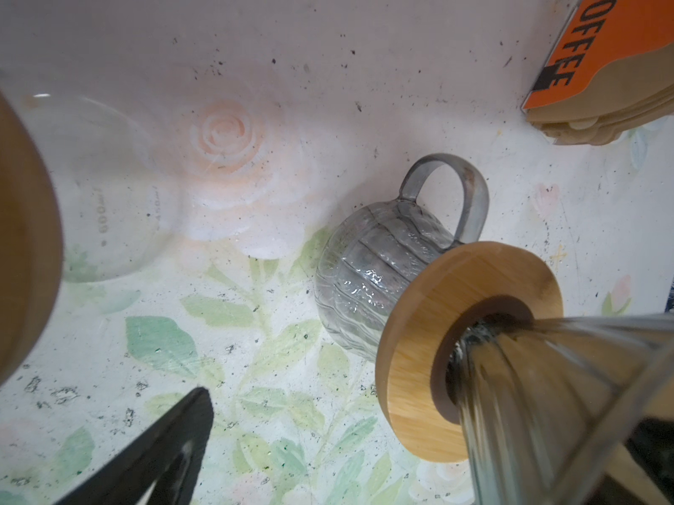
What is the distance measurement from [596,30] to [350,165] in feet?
0.686

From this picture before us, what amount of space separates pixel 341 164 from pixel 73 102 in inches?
5.67

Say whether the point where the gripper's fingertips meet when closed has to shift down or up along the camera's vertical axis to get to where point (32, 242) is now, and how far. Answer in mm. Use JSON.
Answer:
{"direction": "up", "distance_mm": 50}

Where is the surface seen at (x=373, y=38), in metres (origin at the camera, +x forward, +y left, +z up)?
(0.182, -0.025, 0.133)

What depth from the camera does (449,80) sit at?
0.205 metres

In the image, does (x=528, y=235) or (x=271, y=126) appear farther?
(x=528, y=235)

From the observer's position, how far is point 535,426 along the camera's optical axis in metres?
0.074

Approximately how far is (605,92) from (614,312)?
11.14 inches

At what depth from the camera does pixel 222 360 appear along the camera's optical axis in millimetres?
203

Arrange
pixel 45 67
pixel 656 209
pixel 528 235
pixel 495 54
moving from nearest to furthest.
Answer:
pixel 45 67, pixel 495 54, pixel 528 235, pixel 656 209

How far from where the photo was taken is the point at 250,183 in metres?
0.181

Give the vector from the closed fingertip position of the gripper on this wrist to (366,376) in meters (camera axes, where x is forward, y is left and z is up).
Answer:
(0.150, -0.022, -0.051)

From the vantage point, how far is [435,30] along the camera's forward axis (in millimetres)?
193

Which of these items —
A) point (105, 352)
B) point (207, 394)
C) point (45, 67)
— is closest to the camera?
point (207, 394)

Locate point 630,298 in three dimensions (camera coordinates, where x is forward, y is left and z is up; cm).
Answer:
(35.1, -38.1, -5.5)

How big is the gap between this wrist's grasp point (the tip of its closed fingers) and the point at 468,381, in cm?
5.1

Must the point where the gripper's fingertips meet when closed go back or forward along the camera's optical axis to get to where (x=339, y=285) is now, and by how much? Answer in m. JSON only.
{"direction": "forward", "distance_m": 0.081}

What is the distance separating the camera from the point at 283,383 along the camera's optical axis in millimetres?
222

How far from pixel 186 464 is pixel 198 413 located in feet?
0.040

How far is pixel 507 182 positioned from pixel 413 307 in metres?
0.200

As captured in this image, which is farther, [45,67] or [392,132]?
[392,132]

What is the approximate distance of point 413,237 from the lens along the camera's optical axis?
0.159 meters

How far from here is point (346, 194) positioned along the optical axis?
20.2 centimetres

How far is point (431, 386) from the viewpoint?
11.9 cm

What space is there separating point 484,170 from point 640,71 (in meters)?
0.110

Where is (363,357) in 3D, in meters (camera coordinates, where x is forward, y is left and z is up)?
(0.241, -0.023, -0.082)

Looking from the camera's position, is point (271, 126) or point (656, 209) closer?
point (271, 126)
